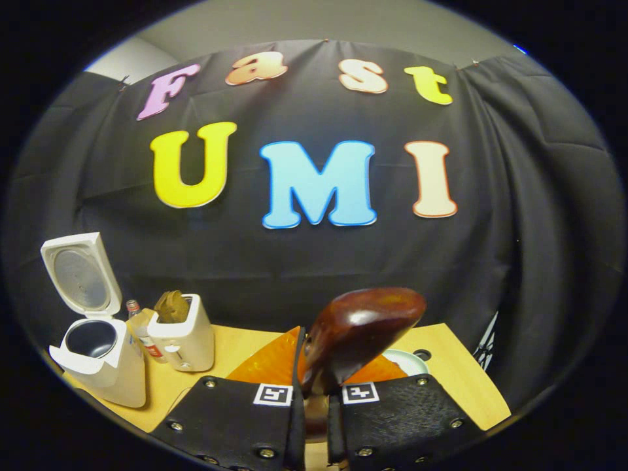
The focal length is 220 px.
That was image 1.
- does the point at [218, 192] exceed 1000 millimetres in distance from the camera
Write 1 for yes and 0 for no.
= 0
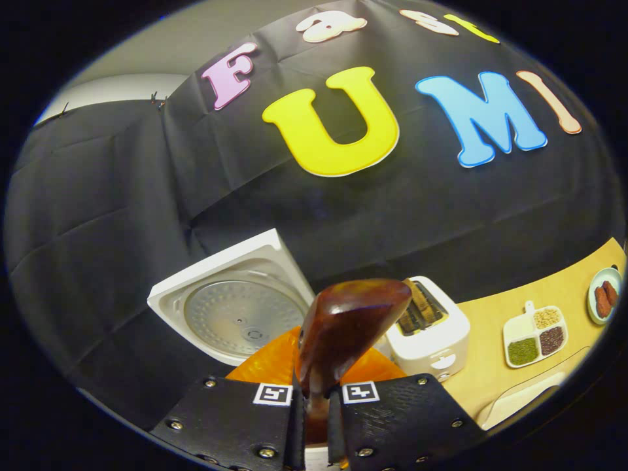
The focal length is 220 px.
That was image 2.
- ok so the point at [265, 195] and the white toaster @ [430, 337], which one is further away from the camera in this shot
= point at [265, 195]
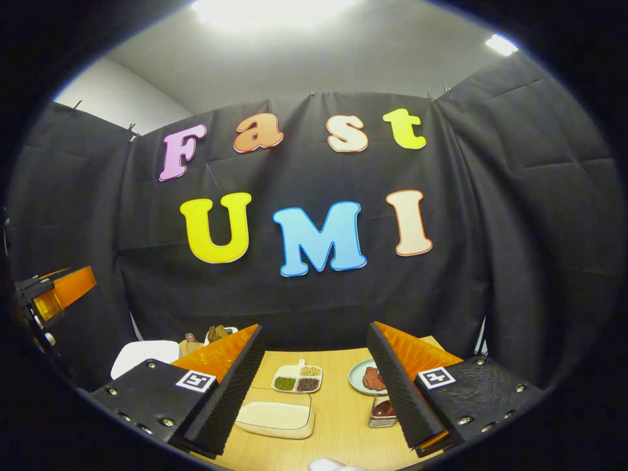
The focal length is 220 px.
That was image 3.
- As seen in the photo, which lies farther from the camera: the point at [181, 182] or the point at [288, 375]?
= point at [181, 182]
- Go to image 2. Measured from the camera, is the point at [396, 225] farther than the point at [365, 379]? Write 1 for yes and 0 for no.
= 1
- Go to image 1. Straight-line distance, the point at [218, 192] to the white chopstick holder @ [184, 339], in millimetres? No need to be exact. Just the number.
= 471
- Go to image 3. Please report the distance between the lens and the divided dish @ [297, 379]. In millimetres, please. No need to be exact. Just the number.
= 525
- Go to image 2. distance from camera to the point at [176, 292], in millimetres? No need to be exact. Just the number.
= 210
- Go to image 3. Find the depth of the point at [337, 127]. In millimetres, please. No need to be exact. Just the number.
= 865
